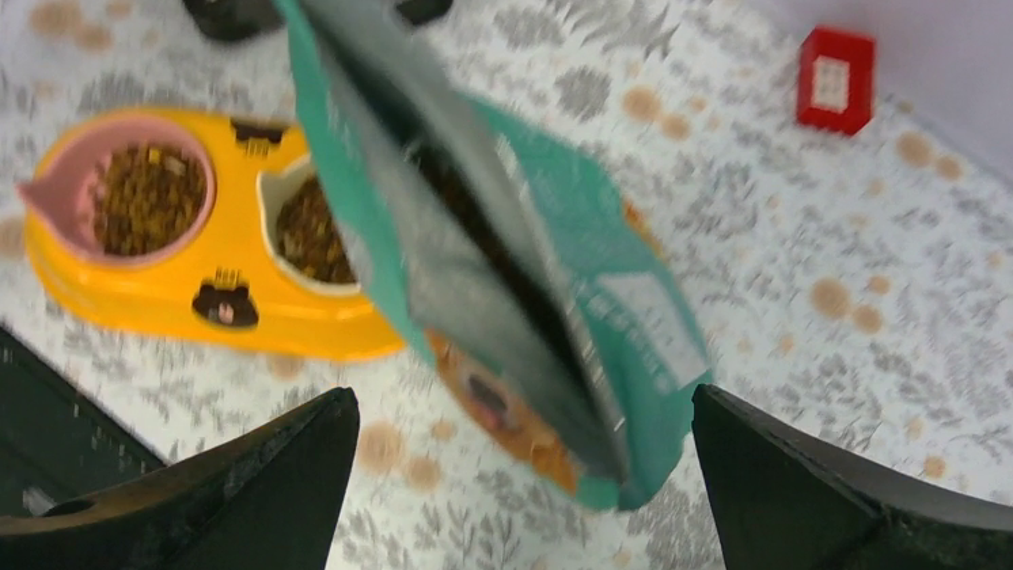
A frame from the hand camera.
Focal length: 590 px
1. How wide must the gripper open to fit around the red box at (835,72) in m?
0.08 m.
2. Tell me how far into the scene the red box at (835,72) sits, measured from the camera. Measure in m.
0.61 m.
